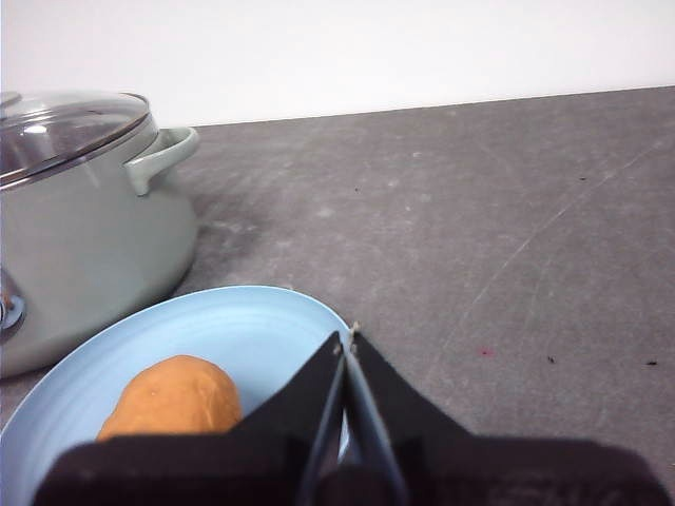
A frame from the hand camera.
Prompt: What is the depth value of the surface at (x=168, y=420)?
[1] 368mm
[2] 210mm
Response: 2

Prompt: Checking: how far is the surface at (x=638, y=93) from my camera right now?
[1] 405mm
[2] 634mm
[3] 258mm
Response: 2

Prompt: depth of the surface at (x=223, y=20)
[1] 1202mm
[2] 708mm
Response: 2

